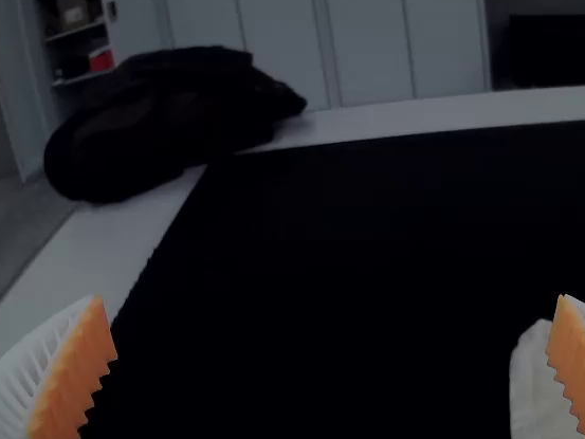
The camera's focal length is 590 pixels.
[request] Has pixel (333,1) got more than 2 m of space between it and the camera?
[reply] Yes
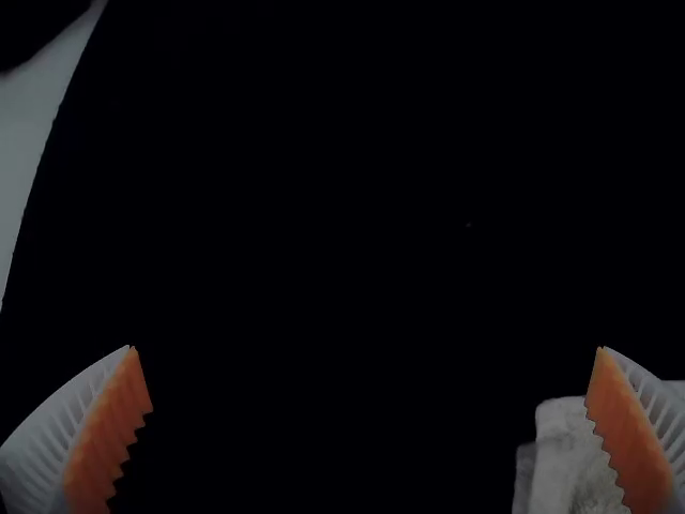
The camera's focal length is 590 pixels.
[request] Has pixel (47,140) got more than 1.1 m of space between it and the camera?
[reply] No
